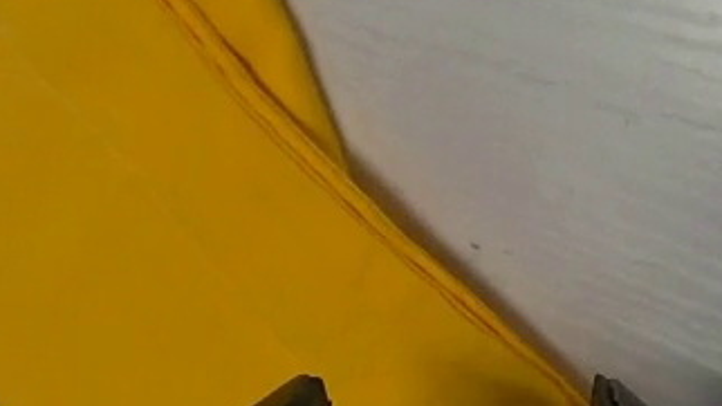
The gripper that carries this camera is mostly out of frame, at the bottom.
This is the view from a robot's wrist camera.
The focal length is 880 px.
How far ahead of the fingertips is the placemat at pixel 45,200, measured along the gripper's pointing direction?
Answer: 10.1cm.
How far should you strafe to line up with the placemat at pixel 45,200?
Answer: Left 12.5cm.
